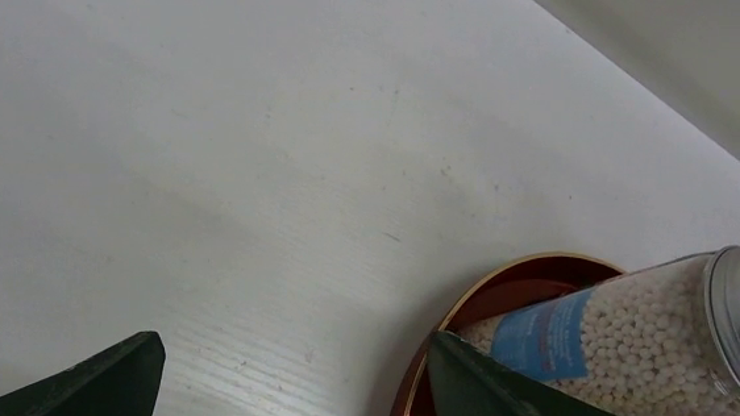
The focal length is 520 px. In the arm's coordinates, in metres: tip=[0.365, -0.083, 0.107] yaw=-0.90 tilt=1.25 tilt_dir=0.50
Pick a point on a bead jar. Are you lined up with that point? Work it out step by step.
Bead jar: at (641, 345)
Spot straight below the gripper: (204, 384)
Gap right in the image ≈ 0.125 m
Gap up in the image ≈ 0.006 m
Image right, in the arm's axes = (cos(yaw), sin(yaw)) = (cos(-0.90), sin(-0.90)) = (0.622, -0.783)
Image up, in the arm's axes = (-sin(yaw), cos(yaw)) = (0.783, 0.622)
Move = gap right × image right + gap up × image up = 0.125 × (0.622, -0.783) + 0.006 × (0.783, 0.622) = (0.082, -0.094) m
Target = tip + move = (0.365, -0.083) + (0.082, -0.094) = (0.447, -0.177) m
Length of the move = √(0.082² + (-0.094)²) = 0.125 m
Lined up (within 0.02 m)? 0.125 ≥ 0.02, so no
